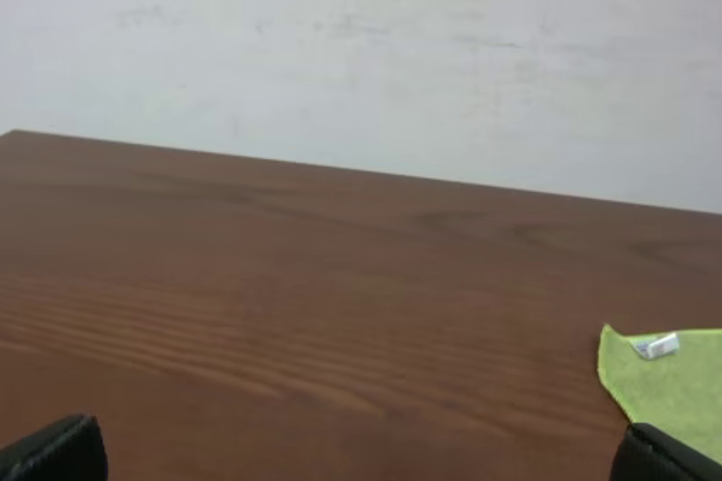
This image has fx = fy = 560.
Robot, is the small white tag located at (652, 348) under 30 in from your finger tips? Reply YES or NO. YES.
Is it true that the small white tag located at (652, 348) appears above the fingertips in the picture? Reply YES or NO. YES.
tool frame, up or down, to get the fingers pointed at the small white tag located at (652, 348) Down.
